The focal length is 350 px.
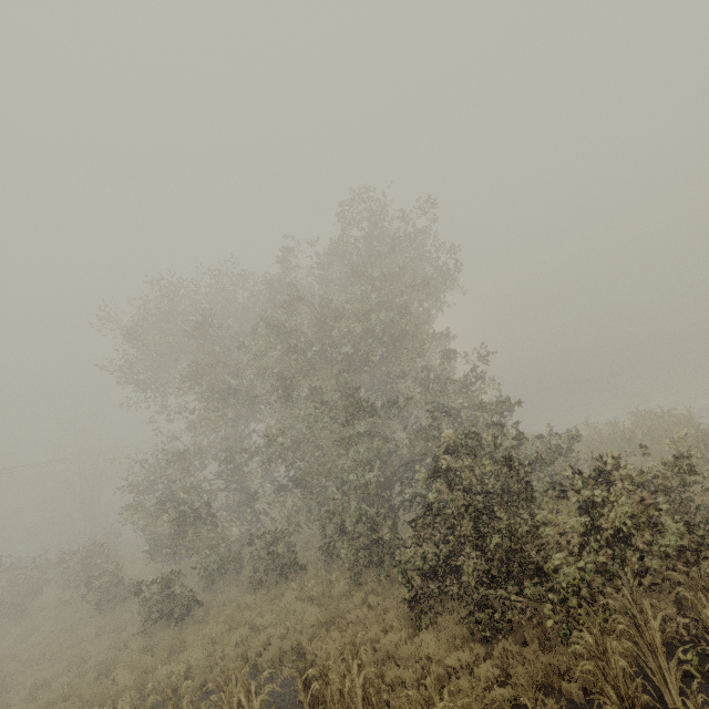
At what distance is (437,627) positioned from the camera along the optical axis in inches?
359

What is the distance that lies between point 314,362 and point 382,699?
391 inches

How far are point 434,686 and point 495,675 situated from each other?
9.06 ft

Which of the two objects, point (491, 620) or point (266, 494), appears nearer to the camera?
point (491, 620)

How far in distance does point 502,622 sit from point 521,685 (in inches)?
40.8

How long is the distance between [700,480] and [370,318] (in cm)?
1100

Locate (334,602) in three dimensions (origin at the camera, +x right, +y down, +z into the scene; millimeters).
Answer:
(-704, 8507, 12180)

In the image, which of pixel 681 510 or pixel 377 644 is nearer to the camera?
pixel 681 510

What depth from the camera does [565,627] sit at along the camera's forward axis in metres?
6.62

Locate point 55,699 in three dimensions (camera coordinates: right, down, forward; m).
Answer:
(-9.44, 10.91, 11.20)

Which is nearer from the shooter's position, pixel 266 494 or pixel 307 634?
pixel 307 634

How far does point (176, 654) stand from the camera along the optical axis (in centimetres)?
1191

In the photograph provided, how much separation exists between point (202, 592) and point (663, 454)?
22457mm

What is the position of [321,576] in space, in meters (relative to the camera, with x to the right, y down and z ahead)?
(-1.32, 8.94, 14.27)

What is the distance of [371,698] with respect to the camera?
625 centimetres

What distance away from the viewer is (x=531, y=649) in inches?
284

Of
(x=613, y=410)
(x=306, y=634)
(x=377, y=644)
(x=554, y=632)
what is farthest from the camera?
(x=613, y=410)

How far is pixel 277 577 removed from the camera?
48.2 feet

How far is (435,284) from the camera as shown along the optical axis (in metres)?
18.4

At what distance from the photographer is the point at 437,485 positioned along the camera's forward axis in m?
9.08

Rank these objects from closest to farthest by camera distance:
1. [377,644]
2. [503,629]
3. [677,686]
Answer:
[677,686]
[503,629]
[377,644]

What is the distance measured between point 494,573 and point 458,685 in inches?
90.5
